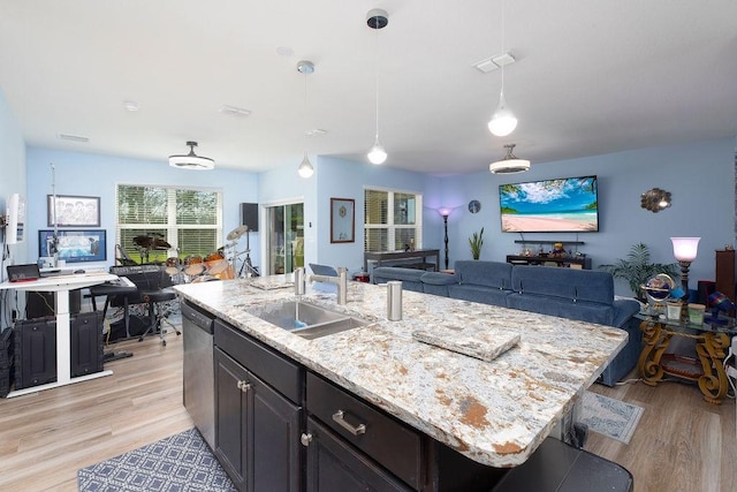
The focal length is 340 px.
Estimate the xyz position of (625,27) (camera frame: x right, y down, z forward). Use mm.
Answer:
(1560, -1326, 2084)

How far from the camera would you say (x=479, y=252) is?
24.1ft

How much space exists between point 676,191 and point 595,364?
5738 millimetres

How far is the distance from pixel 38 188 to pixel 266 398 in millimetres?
5914

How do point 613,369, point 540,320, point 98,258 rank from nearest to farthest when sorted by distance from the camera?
point 540,320 → point 613,369 → point 98,258

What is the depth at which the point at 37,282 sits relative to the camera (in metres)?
2.82

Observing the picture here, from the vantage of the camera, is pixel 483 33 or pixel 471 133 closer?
pixel 483 33

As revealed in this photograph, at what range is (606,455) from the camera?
2059mm

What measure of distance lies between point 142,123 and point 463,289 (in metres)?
4.04

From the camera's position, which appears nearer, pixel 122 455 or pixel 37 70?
pixel 122 455

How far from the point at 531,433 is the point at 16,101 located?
15.6 feet

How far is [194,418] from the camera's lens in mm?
2248

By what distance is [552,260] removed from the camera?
20.1 feet

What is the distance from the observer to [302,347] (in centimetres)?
125

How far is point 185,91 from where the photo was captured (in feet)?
9.91

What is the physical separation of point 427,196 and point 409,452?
7156mm

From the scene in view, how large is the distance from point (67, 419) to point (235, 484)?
160cm

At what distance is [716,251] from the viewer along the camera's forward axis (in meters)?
4.45

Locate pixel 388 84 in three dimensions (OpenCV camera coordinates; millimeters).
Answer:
(169, -1352, 2883)

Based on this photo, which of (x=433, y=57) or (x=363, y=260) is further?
(x=363, y=260)

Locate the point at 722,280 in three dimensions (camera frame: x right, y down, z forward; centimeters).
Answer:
(453, 44, 439)

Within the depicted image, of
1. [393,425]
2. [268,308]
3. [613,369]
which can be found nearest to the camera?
[393,425]

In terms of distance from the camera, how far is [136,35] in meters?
2.16
